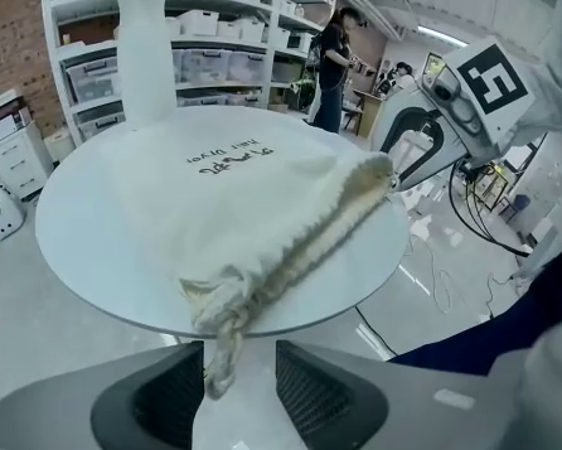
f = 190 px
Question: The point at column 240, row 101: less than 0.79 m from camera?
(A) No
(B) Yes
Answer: A

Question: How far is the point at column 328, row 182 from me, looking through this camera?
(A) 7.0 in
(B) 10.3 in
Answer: A

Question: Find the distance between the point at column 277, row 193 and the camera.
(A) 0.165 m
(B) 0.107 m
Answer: A

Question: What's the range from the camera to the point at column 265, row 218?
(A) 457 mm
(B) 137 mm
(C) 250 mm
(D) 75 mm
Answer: B

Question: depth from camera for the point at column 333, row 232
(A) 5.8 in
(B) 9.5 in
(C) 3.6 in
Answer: A

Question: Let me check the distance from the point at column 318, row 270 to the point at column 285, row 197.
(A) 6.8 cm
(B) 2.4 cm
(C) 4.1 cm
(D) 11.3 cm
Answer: A

